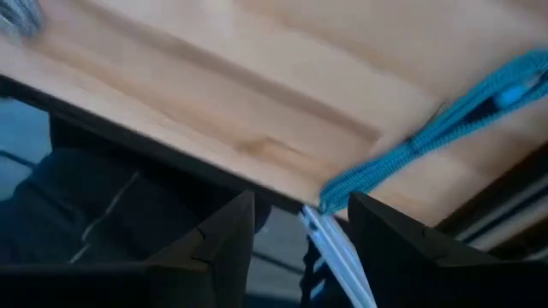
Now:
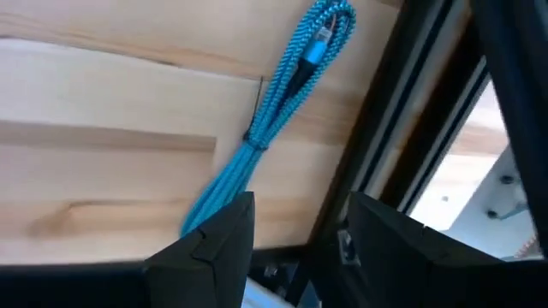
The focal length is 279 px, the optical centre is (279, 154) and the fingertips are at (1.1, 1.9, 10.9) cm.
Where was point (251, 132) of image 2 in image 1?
[417, 138]
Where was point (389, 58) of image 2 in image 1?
out of view
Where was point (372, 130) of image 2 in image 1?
[535, 178]
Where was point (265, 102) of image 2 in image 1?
[441, 119]
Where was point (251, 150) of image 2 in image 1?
[409, 151]
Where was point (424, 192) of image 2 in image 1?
out of view
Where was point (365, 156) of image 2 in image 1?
[513, 196]
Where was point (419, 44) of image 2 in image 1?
out of view
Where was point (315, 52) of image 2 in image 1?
[511, 93]
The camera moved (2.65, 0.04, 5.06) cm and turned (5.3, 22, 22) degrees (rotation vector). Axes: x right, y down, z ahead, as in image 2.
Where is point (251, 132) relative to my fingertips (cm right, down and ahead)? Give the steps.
Match in image 1: (417, 138)
Lens distortion: small
With the camera's turn undone = (417, 138) rotated by (-5.3, -22, -22) degrees = (293, 138)
Shift in x = 293 - 251 = 42 px
Pixels from centre = 293 - 279 = 14 px
Depth = (focal length * move right - pixels from centre * move ahead) / shift = (279 * 2.65 - 14 * 5.06) / 42 = (739.35 - 70.84) / 42 = 668.51 / 42 = 15.9 cm
Right of the camera = (x - centre x) * depth / focal length = (251 - 279) * 15.9 / 279 = -1.6 cm
Down from the camera = (y - centre y) * depth / focal length = (132 - 154) * 15.9 / 279 = -1.3 cm
Offset = (right, down, depth) - fingertips = (-1.6, -1.3, 15.9) - (1.1, 1.9, 10.9) = (-2.7, -3.2, 5.0) cm
If I closed now, would that point be between the fingertips? no
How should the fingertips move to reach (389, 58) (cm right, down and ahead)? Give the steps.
Match in image 1: out of view, so can't triangulate
Depth ~ 16.6 cm
Right of the camera = (x - centre x) * depth / focal length = (389 - 279) * 16.6 / 279 = 6.5 cm
Down from the camera = (y - centre y) * depth / focal length = (58 - 154) * 16.6 / 279 = -5.7 cm
Offset = (right, down, depth) - fingertips = (6.5, -5.7, 16.6) - (1.1, 1.9, 10.9) = (5.4, -7.6, 5.7) cm
If I closed now, would that point be between the fingertips? no
